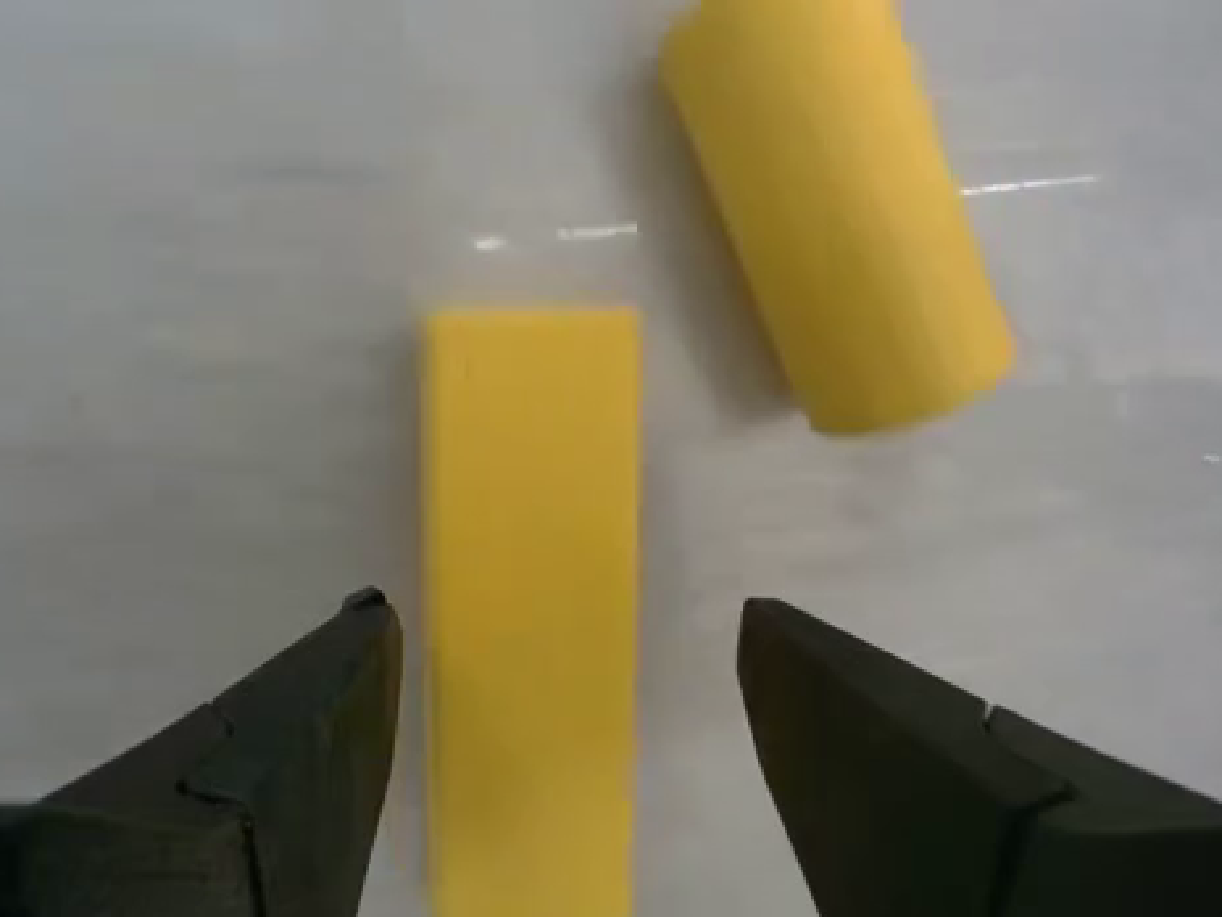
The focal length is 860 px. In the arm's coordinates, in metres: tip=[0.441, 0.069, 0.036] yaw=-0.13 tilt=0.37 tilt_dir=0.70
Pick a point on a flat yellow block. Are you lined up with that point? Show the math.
Flat yellow block: pixel (530, 633)
Where the gripper would land: (572, 628)
Gap right in the picture ≈ -0.005 m
Gap up in the picture ≈ 0.000 m
Picture right, in the arm's axes = (cos(yaw), sin(yaw)) = (cos(-0.13), sin(-0.13)) = (0.992, -0.130)
Picture up, in the arm's axes = (-sin(yaw), cos(yaw)) = (0.130, 0.992)
Move = gap right × picture right + gap up × picture up = -0.005 × (0.992, -0.130) + 0.000 × (0.130, 0.992) = (-0.005, 0.001) m
Target = tip + move = (0.441, 0.069) + (-0.005, 0.001) = (0.436, 0.070) m
Length of the move = √((-0.005)² + 0.001²) = 0.005 m
Lined up (within 0.02 m)? 0.005 < 0.02, so yes
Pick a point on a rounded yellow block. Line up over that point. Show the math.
Rounded yellow block: pixel (838, 206)
Where the gripper would land: (572, 628)
Gap right in the picture ≈ 0.031 m
Gap up in the picture ≈ 0.054 m
Picture right, in the arm's axes = (cos(yaw), sin(yaw)) = (cos(-0.13), sin(-0.13)) = (0.992, -0.130)
Picture up, in the arm's axes = (-sin(yaw), cos(yaw)) = (0.130, 0.992)
Move = gap right × picture right + gap up × picture up = 0.031 × (0.992, -0.130) + 0.054 × (0.130, 0.992) = (0.038, 0.050) m
Target = tip + move = (0.441, 0.069) + (0.038, 0.050) = (0.479, 0.119) m
Length of the move = √(0.038² + 0.050²) = 0.063 m
Already lined up (within 0.02 m)? 0.063 ≥ 0.02, so no
